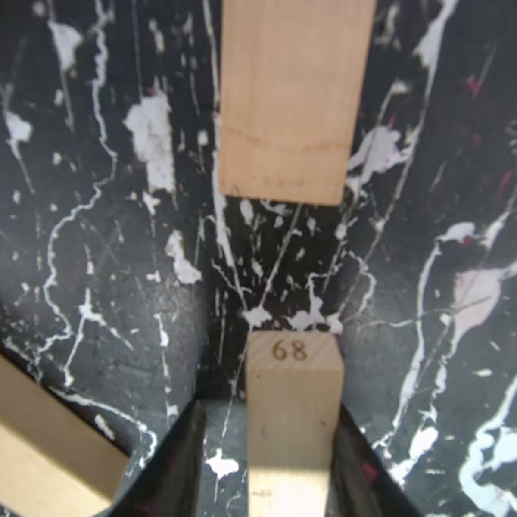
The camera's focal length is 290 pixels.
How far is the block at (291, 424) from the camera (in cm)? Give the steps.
True size ~ 2.4 cm
Opposite edges: (247, 424), (337, 424)
Apparent size = 337 - 247 = 90 px
Distance from the camera = focal length * true size / apparent size = 290 * 2.4 / 90 = 7.7 cm
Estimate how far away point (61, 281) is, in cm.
8.0
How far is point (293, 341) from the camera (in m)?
0.080
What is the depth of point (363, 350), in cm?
8.7
